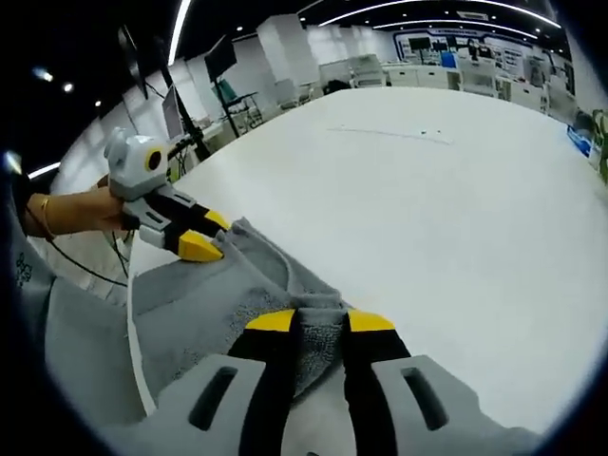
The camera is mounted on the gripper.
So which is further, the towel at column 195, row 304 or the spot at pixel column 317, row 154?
spot at pixel column 317, row 154
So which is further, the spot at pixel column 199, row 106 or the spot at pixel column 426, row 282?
spot at pixel column 199, row 106
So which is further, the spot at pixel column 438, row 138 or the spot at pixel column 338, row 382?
spot at pixel column 438, row 138
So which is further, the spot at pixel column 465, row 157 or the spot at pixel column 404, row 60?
spot at pixel column 404, row 60
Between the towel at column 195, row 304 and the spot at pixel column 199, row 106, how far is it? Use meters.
5.039
